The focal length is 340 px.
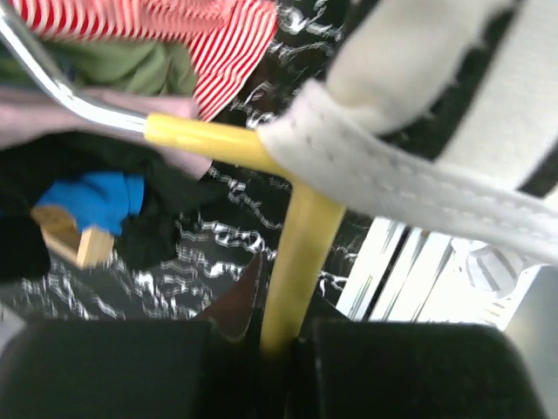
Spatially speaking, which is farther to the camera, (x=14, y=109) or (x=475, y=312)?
(x=475, y=312)

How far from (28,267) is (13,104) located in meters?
0.215

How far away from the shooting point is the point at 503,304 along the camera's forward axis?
1.185 ft

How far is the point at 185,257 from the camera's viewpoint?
0.515 meters

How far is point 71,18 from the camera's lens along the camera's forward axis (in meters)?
0.291

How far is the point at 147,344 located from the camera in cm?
3.2

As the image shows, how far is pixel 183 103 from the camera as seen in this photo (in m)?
0.427

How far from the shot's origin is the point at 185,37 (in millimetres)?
403

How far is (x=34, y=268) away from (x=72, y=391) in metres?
0.498

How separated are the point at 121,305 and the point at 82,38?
0.420 m

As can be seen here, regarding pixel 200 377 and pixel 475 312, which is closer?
pixel 200 377

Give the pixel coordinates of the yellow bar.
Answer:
[301, 236]

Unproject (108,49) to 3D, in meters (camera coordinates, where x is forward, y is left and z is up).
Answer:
(0.344, 0.176, 0.167)

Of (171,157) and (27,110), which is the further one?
(171,157)

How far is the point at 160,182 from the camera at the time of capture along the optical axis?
444 millimetres

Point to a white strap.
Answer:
(392, 175)

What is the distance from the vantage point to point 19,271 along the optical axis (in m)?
0.412

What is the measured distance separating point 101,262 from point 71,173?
0.706 feet

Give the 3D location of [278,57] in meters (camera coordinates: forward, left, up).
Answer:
(0.431, 0.002, 0.198)
